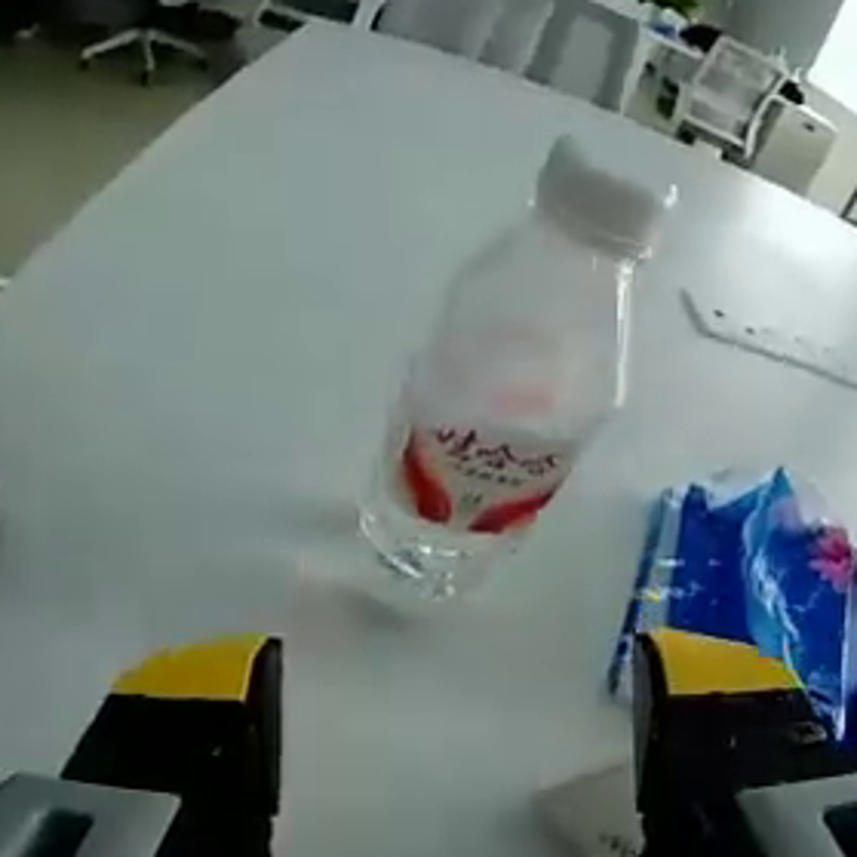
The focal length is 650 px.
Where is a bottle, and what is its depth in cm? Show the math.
Location: (508, 382)
Edge pixels: (435, 329), (605, 421)
Size in the image = √((605 - 435)² + (421 - 329)²) = 193 px
Real size ≈ 5.1 cm
Depth = focal length · real size / size in the image = 650 · 5.1 / 193 = 17.2 cm
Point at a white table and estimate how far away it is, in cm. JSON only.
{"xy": [225, 333], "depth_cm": 30.7}
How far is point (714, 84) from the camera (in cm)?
290.5
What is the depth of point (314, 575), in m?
0.226
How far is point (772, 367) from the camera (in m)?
0.477
